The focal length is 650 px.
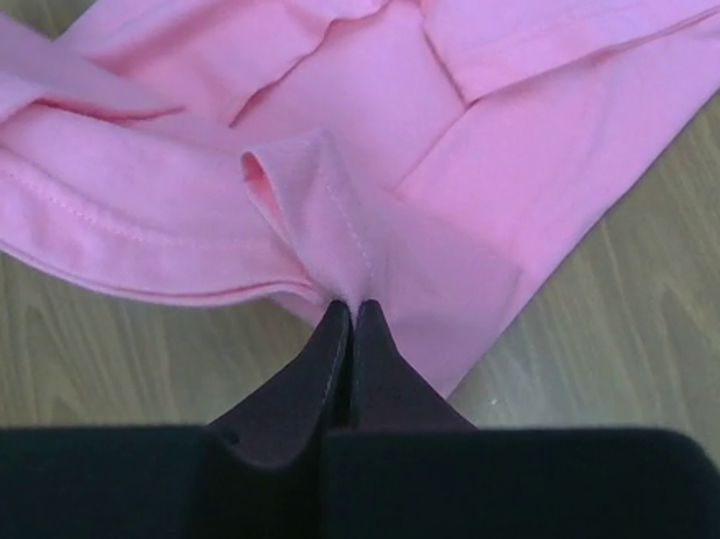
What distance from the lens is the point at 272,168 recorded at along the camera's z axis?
15.6 centimetres

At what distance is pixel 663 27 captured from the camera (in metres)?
0.287

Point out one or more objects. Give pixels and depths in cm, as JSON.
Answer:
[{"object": "shirt", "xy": [508, 30], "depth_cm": 28.8}]

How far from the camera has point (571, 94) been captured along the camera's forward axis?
0.292 metres

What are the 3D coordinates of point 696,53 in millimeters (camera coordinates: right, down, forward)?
(156, -100, 289)

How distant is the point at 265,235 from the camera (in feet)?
0.583

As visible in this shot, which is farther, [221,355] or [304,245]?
[221,355]

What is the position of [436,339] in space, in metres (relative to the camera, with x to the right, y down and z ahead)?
(0.033, 0.030, 0.284)

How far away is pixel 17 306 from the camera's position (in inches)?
12.19

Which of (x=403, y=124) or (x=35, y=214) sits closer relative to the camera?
(x=35, y=214)

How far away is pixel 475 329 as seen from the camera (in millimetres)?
288

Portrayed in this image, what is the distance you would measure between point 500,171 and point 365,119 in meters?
0.067

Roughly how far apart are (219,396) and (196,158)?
14.6 cm

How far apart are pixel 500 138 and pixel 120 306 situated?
193mm

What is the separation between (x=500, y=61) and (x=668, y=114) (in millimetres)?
82

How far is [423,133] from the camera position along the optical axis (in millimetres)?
298

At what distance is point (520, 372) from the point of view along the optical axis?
295 mm
